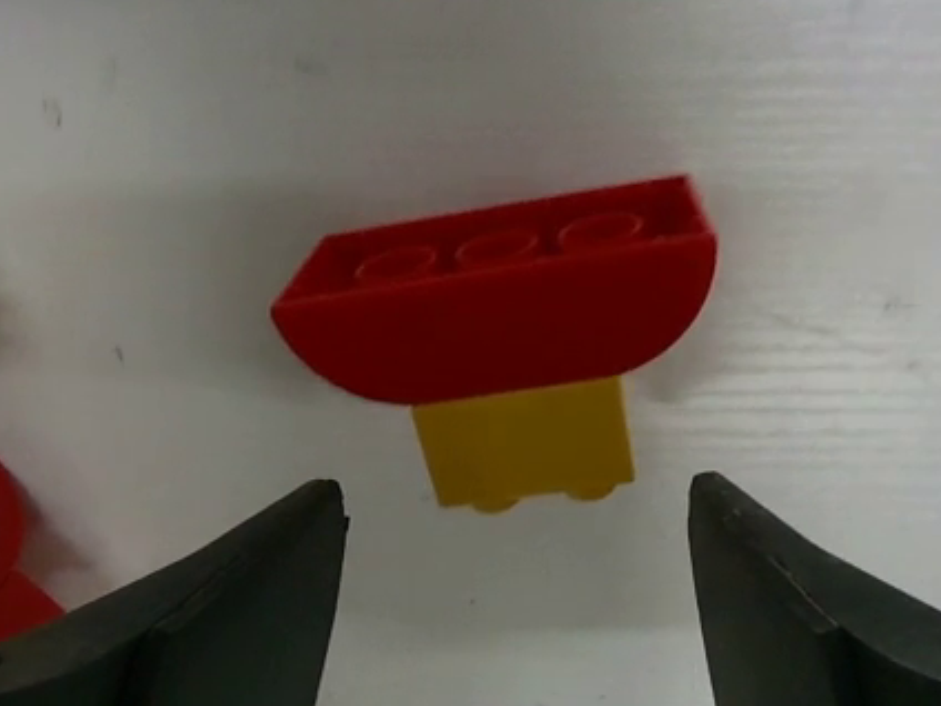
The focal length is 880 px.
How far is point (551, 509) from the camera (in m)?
0.180
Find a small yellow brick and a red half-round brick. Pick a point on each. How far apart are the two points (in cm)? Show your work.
Small yellow brick: pixel (522, 447), depth ≈ 13.4 cm
Red half-round brick: pixel (498, 300), depth ≈ 12.2 cm
Offset in the image plane ≈ 2.1 cm
Depth offset = 13.4 − 12.2 = 1.2 cm
Straight-line distance = √(offset in the image plane² + depth offset²) = √(2.1² + 1.2²) = 2.4 cm
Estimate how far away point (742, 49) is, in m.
0.137
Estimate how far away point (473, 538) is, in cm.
18.4
